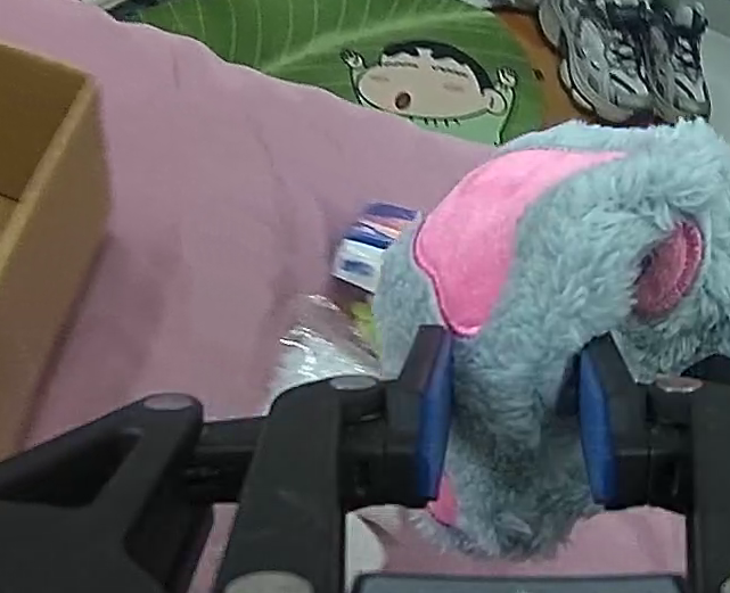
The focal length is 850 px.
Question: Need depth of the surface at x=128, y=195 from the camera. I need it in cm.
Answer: Somewhere near 37.1 cm.

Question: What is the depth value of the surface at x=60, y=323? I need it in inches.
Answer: About 12.5 in.

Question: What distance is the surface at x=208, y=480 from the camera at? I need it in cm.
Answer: Somewhere near 10.0 cm.

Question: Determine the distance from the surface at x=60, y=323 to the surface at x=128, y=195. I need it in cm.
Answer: 7.9 cm or so.

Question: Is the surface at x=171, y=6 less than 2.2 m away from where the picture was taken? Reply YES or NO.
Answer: YES.

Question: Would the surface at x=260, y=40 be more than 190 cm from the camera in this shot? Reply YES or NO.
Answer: NO.

